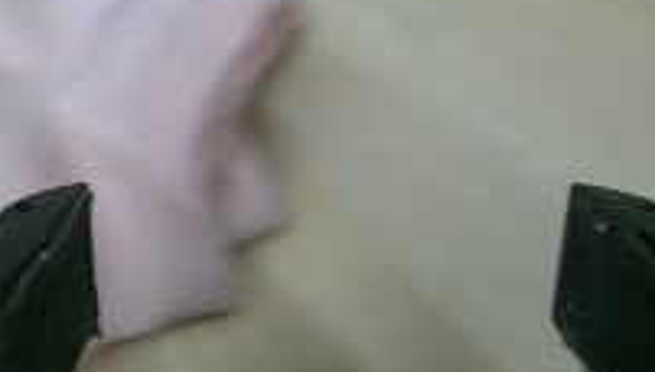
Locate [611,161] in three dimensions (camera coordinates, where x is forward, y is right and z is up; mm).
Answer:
(144, 55, 5)

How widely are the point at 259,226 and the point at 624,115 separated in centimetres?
7.7

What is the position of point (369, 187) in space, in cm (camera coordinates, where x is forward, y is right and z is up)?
(14.7, 0.8, 0.0)

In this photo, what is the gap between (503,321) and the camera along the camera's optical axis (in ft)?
0.448

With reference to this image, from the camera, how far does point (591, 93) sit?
0.487 feet

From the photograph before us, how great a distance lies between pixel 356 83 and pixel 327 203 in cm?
2.8

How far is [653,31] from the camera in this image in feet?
0.497

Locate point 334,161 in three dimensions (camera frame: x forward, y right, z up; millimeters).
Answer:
(150, 1, 5)

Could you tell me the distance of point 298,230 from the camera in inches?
5.74

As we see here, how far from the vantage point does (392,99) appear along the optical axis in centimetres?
15.2

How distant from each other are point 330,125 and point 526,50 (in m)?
0.044

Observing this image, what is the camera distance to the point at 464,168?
0.479 feet

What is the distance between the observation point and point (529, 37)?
6.04 inches

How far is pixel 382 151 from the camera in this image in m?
0.149

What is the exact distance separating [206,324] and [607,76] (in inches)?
3.76

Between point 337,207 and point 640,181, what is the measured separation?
2.33 inches

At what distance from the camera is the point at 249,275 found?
0.472ft

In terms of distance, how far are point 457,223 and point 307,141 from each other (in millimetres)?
35
